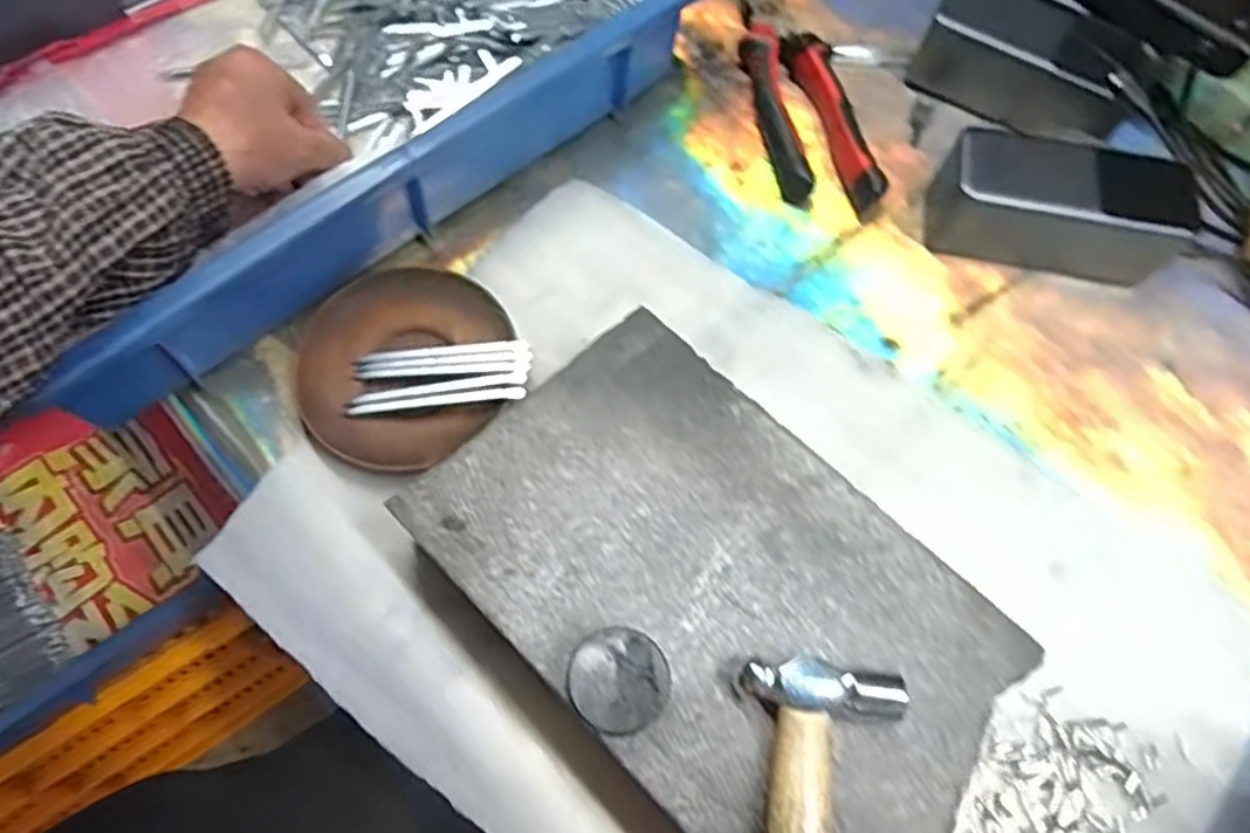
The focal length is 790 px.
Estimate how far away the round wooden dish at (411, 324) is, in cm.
42.2
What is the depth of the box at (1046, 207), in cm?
44.8
